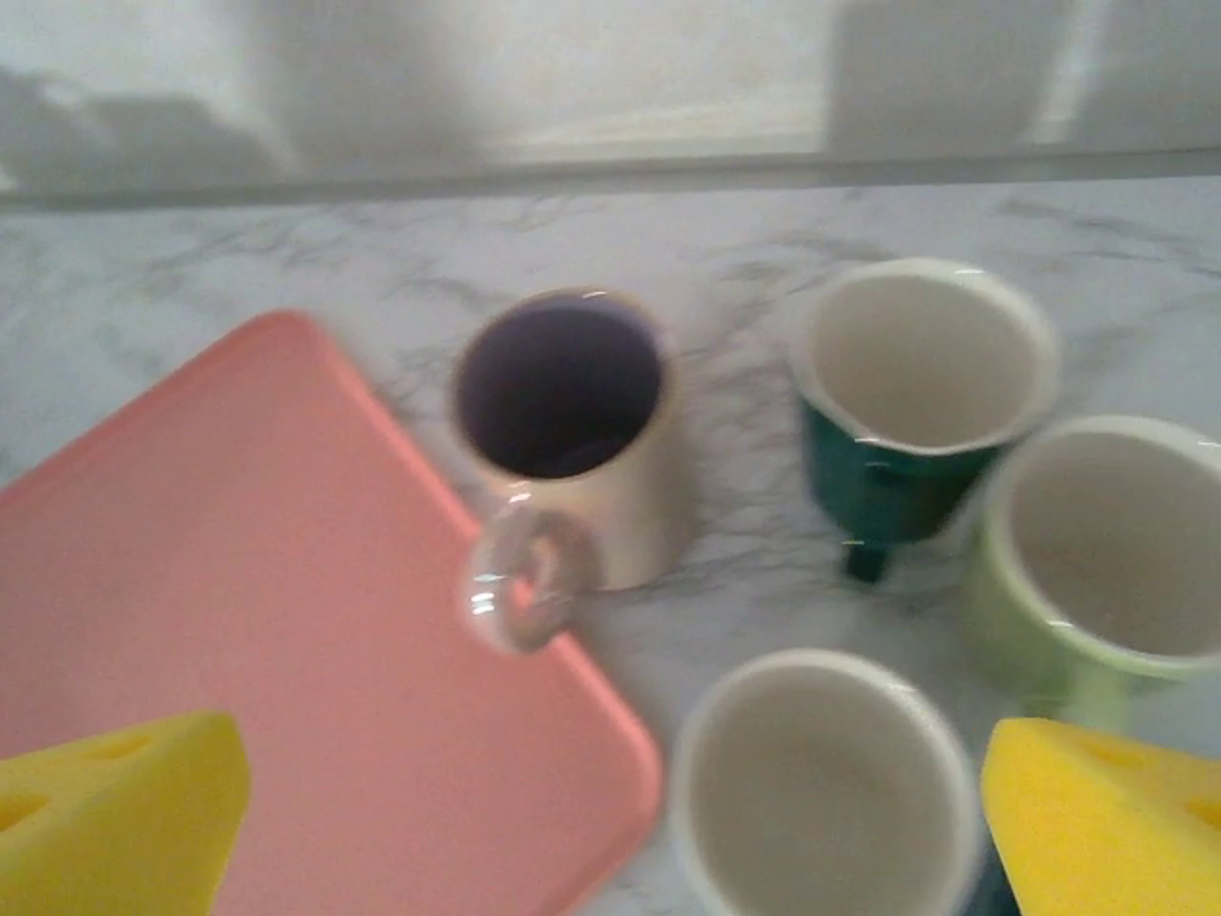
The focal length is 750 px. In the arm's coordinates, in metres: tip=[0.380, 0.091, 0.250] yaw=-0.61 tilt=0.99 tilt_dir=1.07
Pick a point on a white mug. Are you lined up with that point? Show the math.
White mug: pixel (823, 792)
Where the gripper would land if lowered straight down: (695, 848)
Error right in the picture ≈ 0.044 m
Error up in the picture ≈ 0.027 m
Picture right, in the arm's axes = (cos(yaw), sin(yaw)) = (cos(-0.61), sin(-0.61)) = (0.820, -0.573)
Picture up, in the arm's axes = (-sin(yaw), cos(yaw)) = (0.573, 0.820)
Move = error right * picture right + error up * picture up = 0.044 * (0.820, -0.573) + 0.027 * (0.573, 0.820) = (0.052, -0.003) m
New position = tip + move = (0.380, 0.091) + (0.052, -0.003) = (0.432, 0.088) m
Length of the move = sqrt(0.052^2 + (-0.003)^2) = 0.052 m
Lined up (within 0.02 m)? 0.052 >= 0.02, so no
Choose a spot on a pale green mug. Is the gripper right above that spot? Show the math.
Pale green mug: pixel (1107, 554)
Where the gripper would land if lowered straight down: (695, 848)
Error right in the picture ≈ 0.154 m
Error up in the picture ≈ 0.102 m
Picture right, in the arm's axes = (cos(yaw), sin(yaw)) = (cos(-0.61), sin(-0.61)) = (0.820, -0.573)
Picture up, in the arm's axes = (-sin(yaw), cos(yaw)) = (0.573, 0.820)
Move = error right * picture right + error up * picture up = 0.154 * (0.820, -0.573) + 0.102 * (0.573, 0.820) = (0.185, -0.005) m
New position = tip + move = (0.380, 0.091) + (0.185, -0.005) = (0.565, 0.086) m
Length of the move = sqrt(0.185^2 + (-0.005)^2) = 0.185 m
Lined up (within 0.02 m)? 0.185 >= 0.02, so no
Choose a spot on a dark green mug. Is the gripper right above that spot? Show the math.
Dark green mug: pixel (916, 401)
Where the gripper would land if lowered straight down: (695, 848)
Error right in the picture ≈ 0.092 m
Error up in the picture ≈ 0.157 m
Picture right, in the arm's axes = (cos(yaw), sin(yaw)) = (cos(-0.61), sin(-0.61)) = (0.820, -0.573)
Picture up, in the arm's axes = (-sin(yaw), cos(yaw)) = (0.573, 0.820)
Move = error right * picture right + error up * picture up = 0.092 * (0.820, -0.573) + 0.157 * (0.573, 0.820) = (0.165, 0.076) m
New position = tip + move = (0.380, 0.091) + (0.165, 0.076) = (0.545, 0.167) m
Length of the move = sqrt(0.165^2 + 0.076^2) = 0.182 m
Lined up (within 0.02 m)? 0.182 >= 0.02, so no
